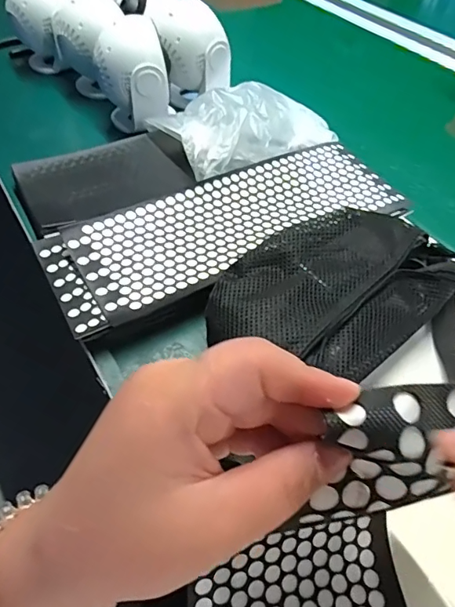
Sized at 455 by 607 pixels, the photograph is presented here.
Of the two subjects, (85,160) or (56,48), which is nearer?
(85,160)

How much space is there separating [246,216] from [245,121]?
12.4 cm

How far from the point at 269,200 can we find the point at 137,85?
0.784 ft

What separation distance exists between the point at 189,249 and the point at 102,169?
18.1 centimetres

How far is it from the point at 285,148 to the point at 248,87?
8.8cm

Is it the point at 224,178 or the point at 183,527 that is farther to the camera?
the point at 224,178

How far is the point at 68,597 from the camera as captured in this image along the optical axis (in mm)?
148

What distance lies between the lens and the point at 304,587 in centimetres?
28.9

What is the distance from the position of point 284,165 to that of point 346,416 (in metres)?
0.448

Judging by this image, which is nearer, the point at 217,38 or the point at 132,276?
the point at 132,276

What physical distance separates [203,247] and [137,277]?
0.074 m

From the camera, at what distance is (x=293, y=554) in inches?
11.47

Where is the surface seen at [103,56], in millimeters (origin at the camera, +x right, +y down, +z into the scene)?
(-156, -311, 586)

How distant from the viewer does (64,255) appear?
0.456 metres

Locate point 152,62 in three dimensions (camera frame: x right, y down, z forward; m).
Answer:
(-0.094, -0.302, 0.583)

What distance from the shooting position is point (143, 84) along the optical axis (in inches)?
23.51

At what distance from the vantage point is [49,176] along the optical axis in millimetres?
532

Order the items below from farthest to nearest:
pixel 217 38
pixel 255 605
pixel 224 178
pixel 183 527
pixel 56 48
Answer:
pixel 56 48 > pixel 217 38 > pixel 224 178 > pixel 255 605 > pixel 183 527

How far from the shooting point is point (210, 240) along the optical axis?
1.561 ft

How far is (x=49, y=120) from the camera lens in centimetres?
68.4

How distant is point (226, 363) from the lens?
145mm

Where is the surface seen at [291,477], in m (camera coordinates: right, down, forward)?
(0.020, 0.055, 0.148)

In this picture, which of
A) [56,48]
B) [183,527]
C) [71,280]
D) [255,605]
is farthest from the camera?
[56,48]
